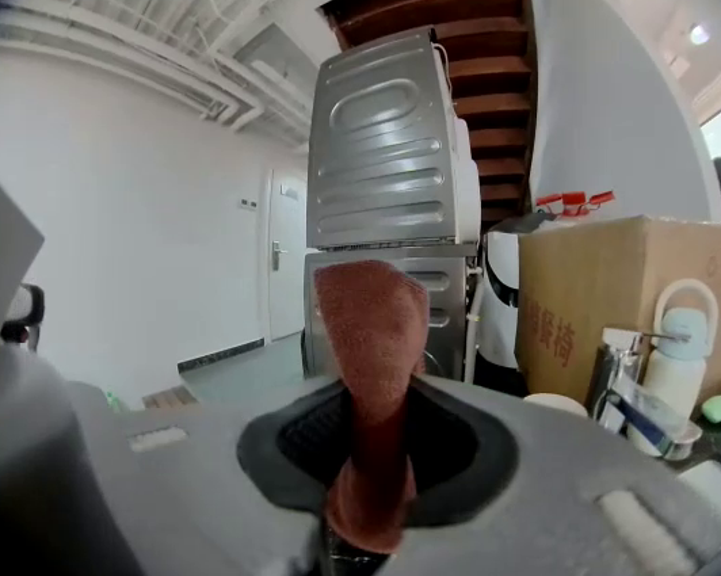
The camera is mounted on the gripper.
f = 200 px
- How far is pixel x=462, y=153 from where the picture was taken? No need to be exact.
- It's about 0.52 m away.
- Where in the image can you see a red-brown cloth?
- x=365, y=338
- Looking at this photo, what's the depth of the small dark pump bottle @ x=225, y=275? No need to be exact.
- I can't spot any small dark pump bottle.
